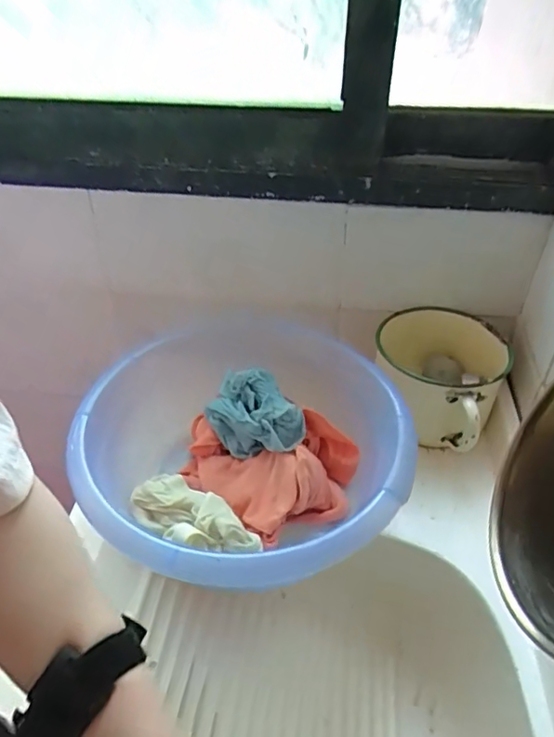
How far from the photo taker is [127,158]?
611 millimetres

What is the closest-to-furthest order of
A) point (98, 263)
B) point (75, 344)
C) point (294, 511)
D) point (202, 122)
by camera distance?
point (294, 511) → point (202, 122) → point (98, 263) → point (75, 344)

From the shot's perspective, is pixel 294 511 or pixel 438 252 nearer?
pixel 294 511

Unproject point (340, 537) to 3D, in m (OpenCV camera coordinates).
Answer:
(0.048, 0.128, 0.419)

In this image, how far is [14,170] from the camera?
2.080 ft

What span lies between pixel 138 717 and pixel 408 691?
15.46 inches

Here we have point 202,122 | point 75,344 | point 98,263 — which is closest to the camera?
point 202,122

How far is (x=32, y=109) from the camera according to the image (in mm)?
603

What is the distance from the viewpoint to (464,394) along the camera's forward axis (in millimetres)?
578

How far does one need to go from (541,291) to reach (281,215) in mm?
305

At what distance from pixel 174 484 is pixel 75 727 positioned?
262 mm

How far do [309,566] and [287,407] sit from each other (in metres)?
0.177

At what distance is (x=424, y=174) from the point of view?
599 millimetres

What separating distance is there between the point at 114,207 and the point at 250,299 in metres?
0.194

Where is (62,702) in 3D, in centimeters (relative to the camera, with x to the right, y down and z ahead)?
(-11.1, 17.4, 28.8)

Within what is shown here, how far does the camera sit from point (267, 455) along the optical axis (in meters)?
0.566

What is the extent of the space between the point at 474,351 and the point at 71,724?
1.832 feet

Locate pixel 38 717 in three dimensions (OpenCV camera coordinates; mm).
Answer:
(-127, 186, 295)

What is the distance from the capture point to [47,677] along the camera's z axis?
293 mm

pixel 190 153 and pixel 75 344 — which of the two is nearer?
pixel 190 153

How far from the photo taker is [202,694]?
48.6 centimetres

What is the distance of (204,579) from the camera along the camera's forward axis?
0.407 m
